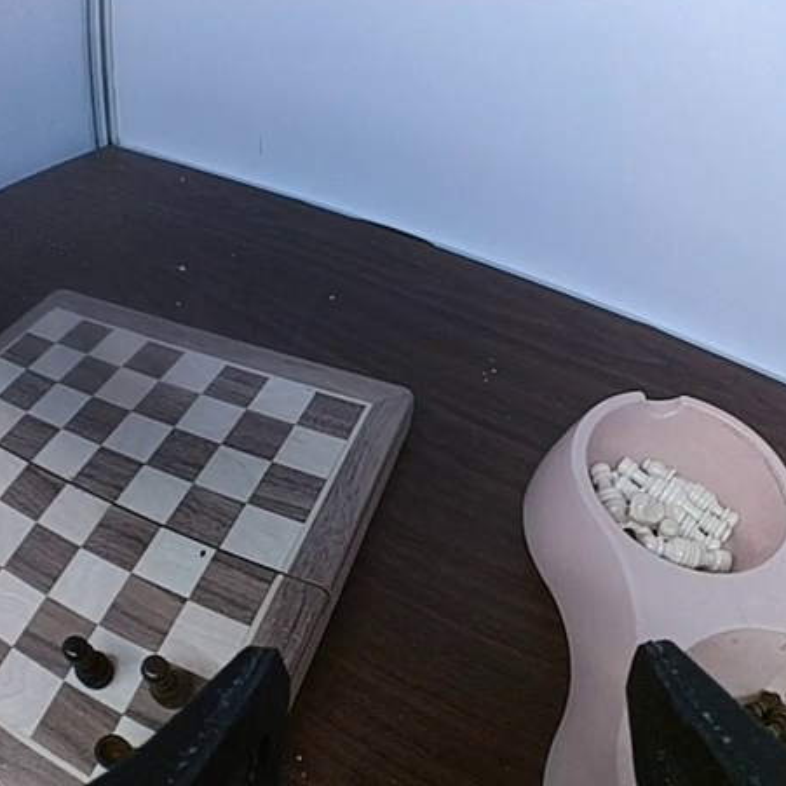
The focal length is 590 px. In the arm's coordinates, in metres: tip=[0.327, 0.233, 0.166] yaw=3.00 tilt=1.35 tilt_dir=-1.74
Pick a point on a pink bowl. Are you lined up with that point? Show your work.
Pink bowl: pixel (581, 542)
Where the gripper would land, going straight down: below the image
Gap right in the image ≈ 0.075 m
Gap up in the image ≈ 0.122 m
Image right, in the arm's axes = (cos(yaw), sin(yaw)) = (cos(3.00), sin(3.00)) = (-0.990, 0.141)
Image up, in the arm's axes = (-sin(yaw), cos(yaw)) = (-0.141, -0.990)
Move = gap right * image right + gap up * image up = 0.075 * (-0.990, 0.141) + 0.122 * (-0.141, -0.990) = (-0.091, -0.110) m
Goal = tip + move = (0.327, 0.233) + (-0.091, -0.110) = (0.236, 0.123) m
Distance to move = sqrt((-0.091)^2 + (-0.110)^2) = 0.143 m
Lined up (within 0.02 m)? 0.143 >= 0.02, so no
